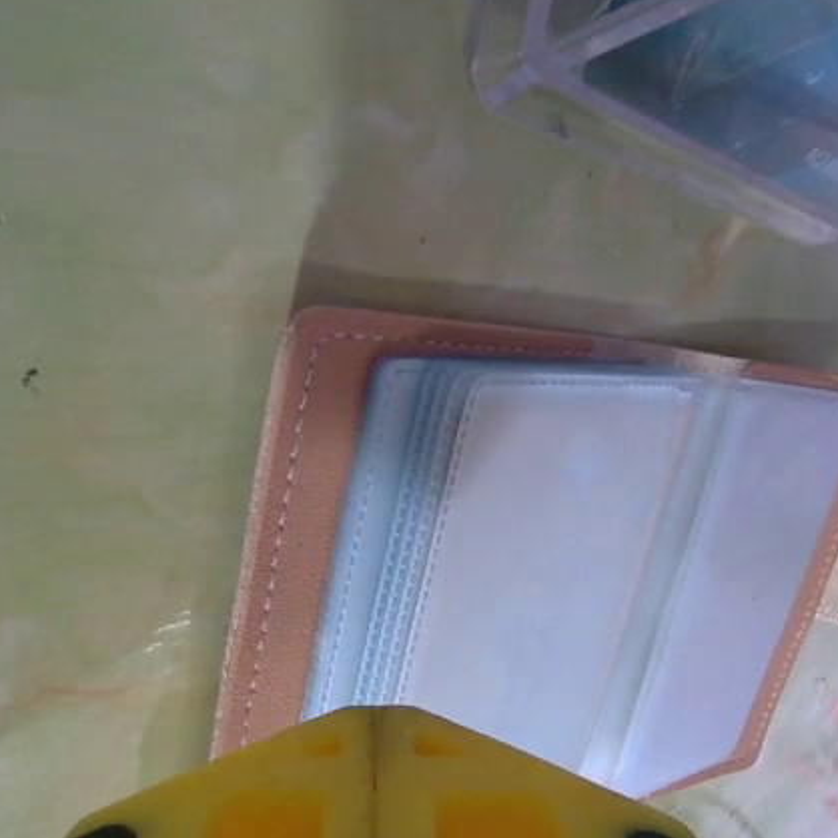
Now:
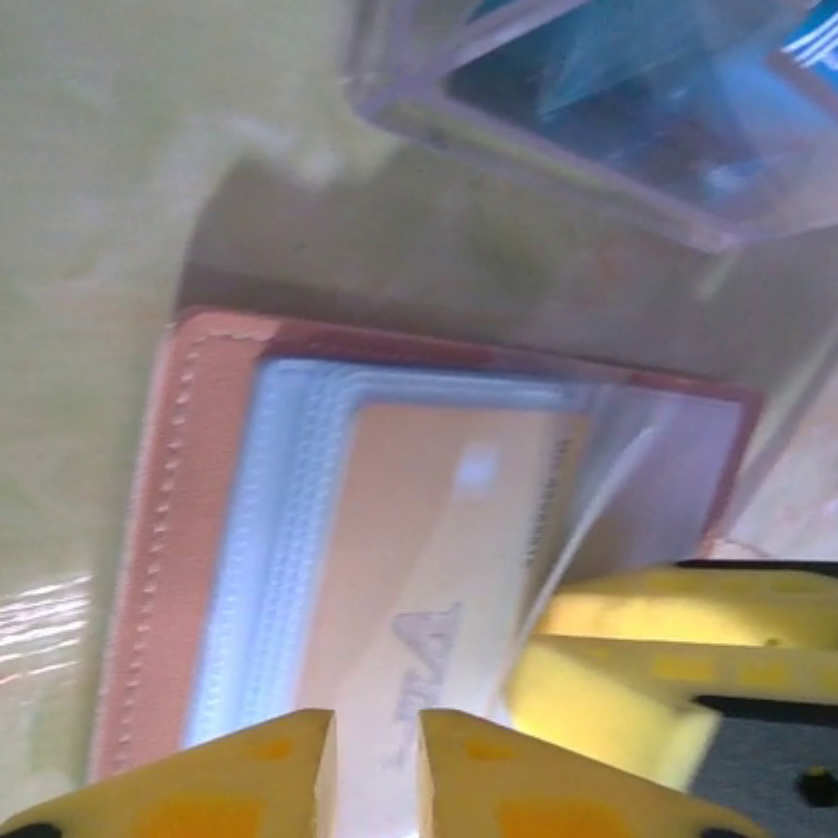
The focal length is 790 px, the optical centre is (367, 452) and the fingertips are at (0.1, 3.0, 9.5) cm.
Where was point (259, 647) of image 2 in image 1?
[370, 661]
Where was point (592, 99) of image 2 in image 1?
[722, 86]
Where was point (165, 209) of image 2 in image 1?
[291, 204]
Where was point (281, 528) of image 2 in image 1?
[392, 534]
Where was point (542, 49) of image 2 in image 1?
[685, 34]
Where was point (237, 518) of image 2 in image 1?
[351, 525]
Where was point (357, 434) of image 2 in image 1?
[468, 433]
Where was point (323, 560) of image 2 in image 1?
[433, 567]
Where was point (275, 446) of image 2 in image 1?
[389, 449]
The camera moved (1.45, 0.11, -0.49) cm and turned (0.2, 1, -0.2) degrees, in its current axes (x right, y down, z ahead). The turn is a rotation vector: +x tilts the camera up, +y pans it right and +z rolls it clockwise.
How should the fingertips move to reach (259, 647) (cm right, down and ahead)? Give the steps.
Same point in image 1: (370, 661)
Lens distortion: small
Without the rotation = (370, 661) rotated by (-0.2, -1, 0.2) degrees = (355, 664)
Shift in x = 355 − 259 = 96 px
Pixels from centre = 355 − 367 = -12 px
Depth = (focal length × move right − pixels from centre × move ahead) / shift = (790 × 1.45 − (-12) × (-0.49)) / 96 = (1145.5 − 5.88) / 96 = 1139.62 / 96 = 11.9 cm
Right of the camera = (x − centre x) × depth / focal length = (259 − 367) × 11.9 / 790 = -1.6 cm
Down from the camera = (y − centre y) × depth / focal length = (647 − 452) × 11.9 / 790 = 2.9 cm
From the fingertips = (right, down, depth) − fingertips = (-1.6, 2.9, 11.9) − (0.1, 3.0, 9.5) = (-1.7, -0.1, 2.4) cm
If I closed now, would that point be between the fingertips? no
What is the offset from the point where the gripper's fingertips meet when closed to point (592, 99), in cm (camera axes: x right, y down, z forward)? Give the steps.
Same point in image 1: (722, 86)
Lens distortion: small
Without the rotation = (722, 86) rotated by (-0.2, -1, 0.2) degrees = (706, 93)
Shift in x = 706 − 592 = 114 px
Pixels from centre = 706 − 367 = 339 px
Depth = (focal length × move right − pixels from centre × move ahead) / shift = (790 × 1.45 − 339 × (-0.49)) / 114 = (1145.5 − (-166.11)) / 114 = 1311.61 / 114 = 11.5 cm
Right of the camera = (x − centre x) × depth / focal length = (592 − 367) × 11.5 / 790 = 3.3 cm
Down from the camera = (y − centre y) × depth / focal length = (99 − 452) × 11.5 / 790 = -5.1 cm
From the fingertips = (right, down, depth) − fingertips = (3.3, -5.1, 11.5) − (0.1, 3.0, 9.5) = (3.2, -8.1, 2.0) cm
If I closed now, would that point be between the fingertips? no
